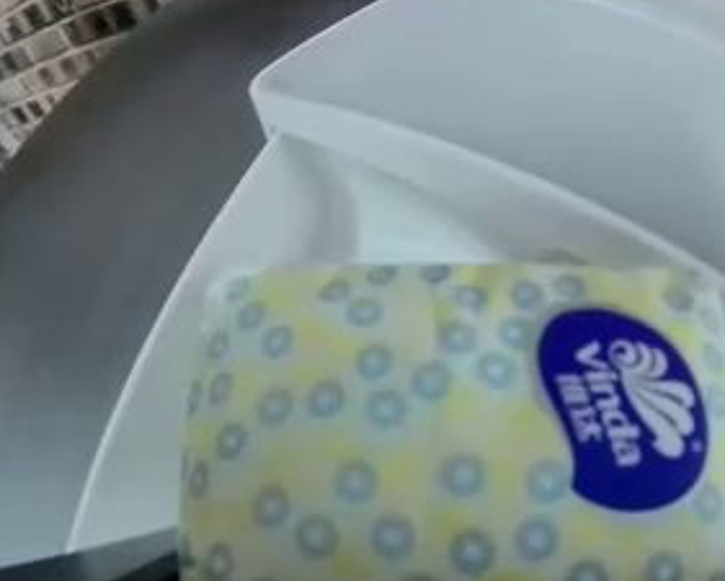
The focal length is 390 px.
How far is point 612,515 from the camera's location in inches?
1.89

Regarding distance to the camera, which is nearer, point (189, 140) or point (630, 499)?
point (630, 499)

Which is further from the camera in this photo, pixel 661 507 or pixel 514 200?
pixel 514 200

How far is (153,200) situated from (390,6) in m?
0.18

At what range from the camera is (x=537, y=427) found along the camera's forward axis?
5.9 centimetres

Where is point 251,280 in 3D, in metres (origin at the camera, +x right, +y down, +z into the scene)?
(-0.024, -0.002, 0.087)

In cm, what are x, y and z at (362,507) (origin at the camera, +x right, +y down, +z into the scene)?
(-0.1, 3.5, 5.8)

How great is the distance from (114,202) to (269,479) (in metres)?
0.26

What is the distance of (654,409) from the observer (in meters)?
0.06

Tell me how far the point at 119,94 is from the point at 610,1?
1.323 ft

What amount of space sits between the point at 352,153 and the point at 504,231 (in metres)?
0.05

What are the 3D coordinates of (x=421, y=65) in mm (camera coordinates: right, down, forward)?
(18, -81, 132)

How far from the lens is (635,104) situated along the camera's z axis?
11.1cm

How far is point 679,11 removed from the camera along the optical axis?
139mm

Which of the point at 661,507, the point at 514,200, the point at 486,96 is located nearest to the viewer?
the point at 661,507

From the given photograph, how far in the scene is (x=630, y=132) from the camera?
10.4cm

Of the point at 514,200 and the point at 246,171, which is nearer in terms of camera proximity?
the point at 514,200

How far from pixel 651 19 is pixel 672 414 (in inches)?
7.63

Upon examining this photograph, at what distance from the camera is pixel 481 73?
0.13m

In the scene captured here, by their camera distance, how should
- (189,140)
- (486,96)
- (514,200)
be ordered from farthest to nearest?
(189,140)
(486,96)
(514,200)

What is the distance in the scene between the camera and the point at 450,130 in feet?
0.37

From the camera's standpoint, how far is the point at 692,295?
2.50 inches
